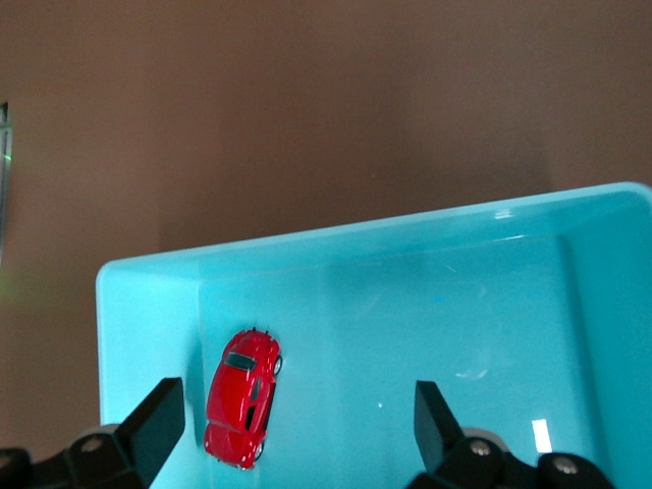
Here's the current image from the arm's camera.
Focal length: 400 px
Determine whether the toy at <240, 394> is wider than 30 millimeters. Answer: yes
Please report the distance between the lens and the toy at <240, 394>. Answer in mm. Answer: 259 millimeters
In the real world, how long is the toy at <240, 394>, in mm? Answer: 88 millimeters
